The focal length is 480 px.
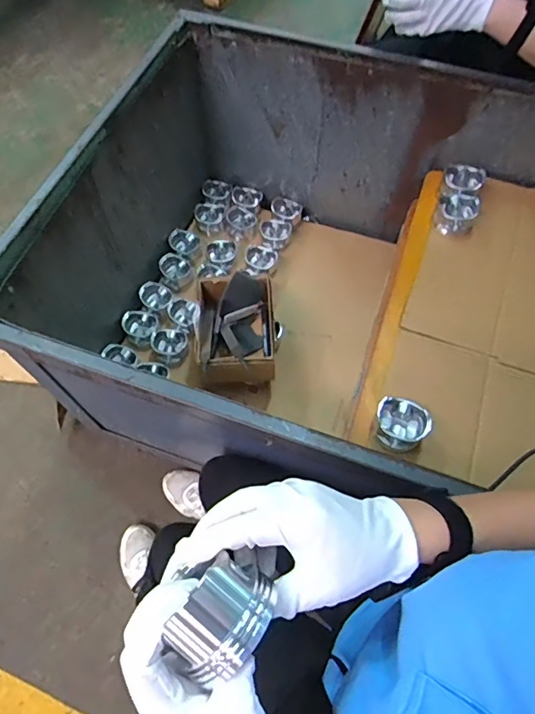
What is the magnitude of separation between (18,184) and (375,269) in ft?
3.843

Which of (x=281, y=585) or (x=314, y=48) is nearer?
(x=281, y=585)

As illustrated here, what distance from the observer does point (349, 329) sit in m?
1.128

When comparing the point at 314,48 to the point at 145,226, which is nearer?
the point at 314,48

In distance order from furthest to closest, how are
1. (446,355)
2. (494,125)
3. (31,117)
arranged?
(31,117) > (494,125) > (446,355)

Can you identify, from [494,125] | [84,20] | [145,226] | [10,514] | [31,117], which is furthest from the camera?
[84,20]

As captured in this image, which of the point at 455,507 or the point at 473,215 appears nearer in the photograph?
the point at 455,507

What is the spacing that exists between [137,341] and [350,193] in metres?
0.591

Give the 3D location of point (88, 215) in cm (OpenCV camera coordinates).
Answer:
(-30.6, -24.2, 82.1)

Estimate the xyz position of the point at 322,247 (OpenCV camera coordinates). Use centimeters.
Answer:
(13.7, -27.1, 119.8)

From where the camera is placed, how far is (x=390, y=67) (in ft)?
2.832

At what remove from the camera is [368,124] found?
96.9cm

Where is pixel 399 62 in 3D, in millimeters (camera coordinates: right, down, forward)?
(231, -513, 849)

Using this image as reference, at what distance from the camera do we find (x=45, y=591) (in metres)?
1.066

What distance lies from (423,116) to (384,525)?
0.851 m

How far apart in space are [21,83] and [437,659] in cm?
212.6

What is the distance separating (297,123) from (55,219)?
542 millimetres

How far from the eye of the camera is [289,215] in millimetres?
1179

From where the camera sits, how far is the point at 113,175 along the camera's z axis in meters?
0.849

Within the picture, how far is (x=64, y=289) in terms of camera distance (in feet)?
2.627

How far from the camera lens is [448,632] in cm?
27.2

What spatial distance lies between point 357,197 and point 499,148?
0.307 metres

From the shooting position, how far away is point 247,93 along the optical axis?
99.2 centimetres
